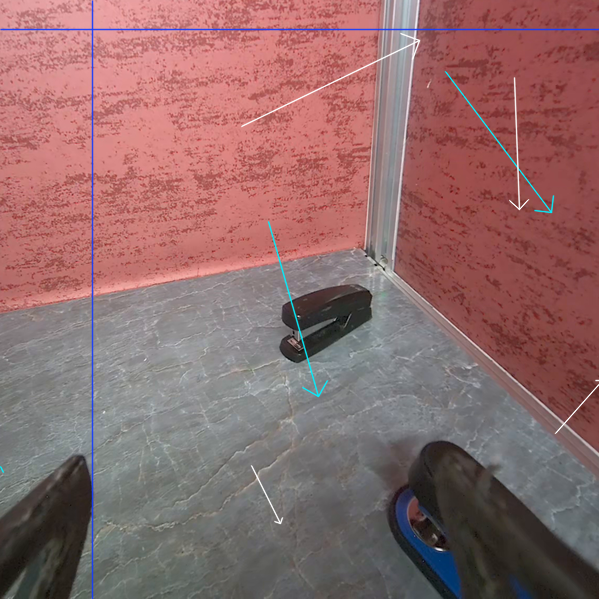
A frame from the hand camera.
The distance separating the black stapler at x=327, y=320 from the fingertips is 254 mm.
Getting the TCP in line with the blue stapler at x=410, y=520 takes 85 mm to the right and 116 mm down.
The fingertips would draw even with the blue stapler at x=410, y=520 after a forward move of 60 mm.
